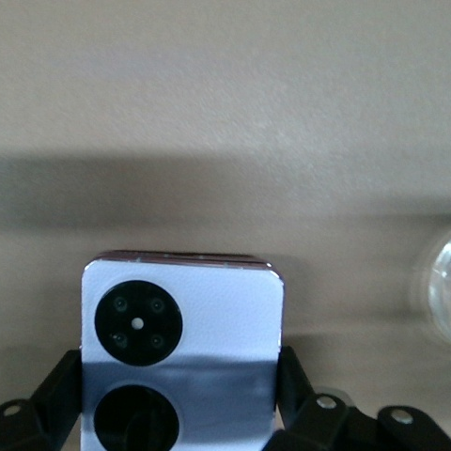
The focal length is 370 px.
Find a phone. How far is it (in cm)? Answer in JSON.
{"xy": [181, 329], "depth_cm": 12.5}
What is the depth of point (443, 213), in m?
0.146
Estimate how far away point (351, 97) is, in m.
0.137
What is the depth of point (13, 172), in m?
0.135
